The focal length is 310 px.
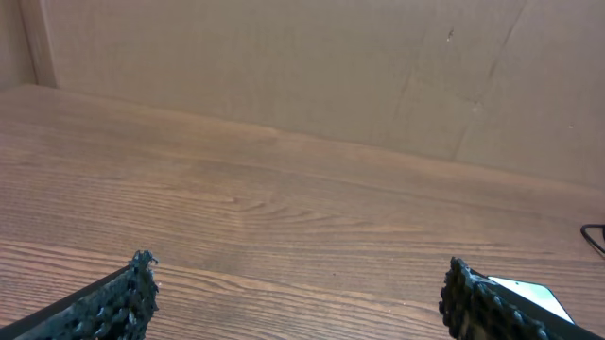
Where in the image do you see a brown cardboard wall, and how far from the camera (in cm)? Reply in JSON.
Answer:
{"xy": [302, 65], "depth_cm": 56.9}

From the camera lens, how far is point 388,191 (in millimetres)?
489

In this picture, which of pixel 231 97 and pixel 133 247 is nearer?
pixel 133 247

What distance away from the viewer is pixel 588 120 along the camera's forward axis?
0.590 metres

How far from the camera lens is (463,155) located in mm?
638

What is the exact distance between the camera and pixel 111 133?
0.492 m

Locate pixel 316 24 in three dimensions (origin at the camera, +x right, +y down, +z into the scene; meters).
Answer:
(0.022, -0.256, 0.534)

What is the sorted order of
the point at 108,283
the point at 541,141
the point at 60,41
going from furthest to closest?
1. the point at 541,141
2. the point at 60,41
3. the point at 108,283

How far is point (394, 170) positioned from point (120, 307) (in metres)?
0.524

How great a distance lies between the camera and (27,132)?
1.488ft

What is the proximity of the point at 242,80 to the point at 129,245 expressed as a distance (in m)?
0.377

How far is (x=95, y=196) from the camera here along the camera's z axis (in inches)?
14.15

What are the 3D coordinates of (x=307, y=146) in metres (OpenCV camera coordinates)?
(0.008, -0.044, 0.576)

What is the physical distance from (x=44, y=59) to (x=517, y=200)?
0.923 m

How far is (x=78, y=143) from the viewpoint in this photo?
454 millimetres

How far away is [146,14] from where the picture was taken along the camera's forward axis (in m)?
0.541

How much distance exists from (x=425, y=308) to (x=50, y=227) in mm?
388

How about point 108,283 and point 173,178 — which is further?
point 173,178
